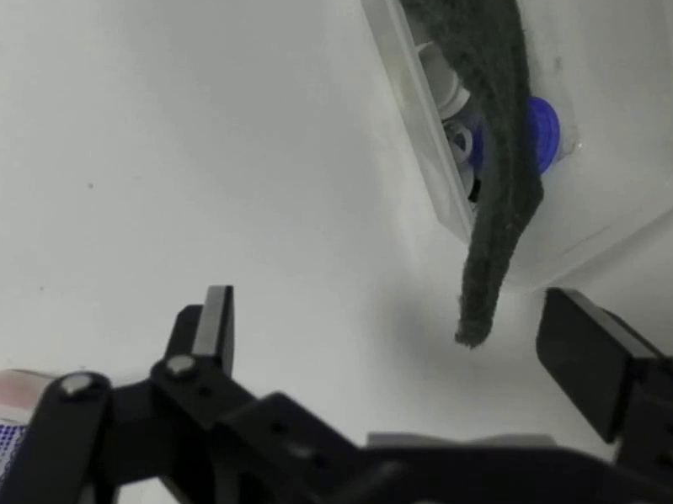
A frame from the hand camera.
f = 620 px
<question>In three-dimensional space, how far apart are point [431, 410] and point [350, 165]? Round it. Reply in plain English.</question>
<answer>About 14 cm, straight-line.</answer>
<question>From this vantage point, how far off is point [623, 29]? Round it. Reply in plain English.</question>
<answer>Estimated at 32 cm.</answer>
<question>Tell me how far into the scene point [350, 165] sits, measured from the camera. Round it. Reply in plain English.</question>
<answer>Approximately 27 cm.</answer>
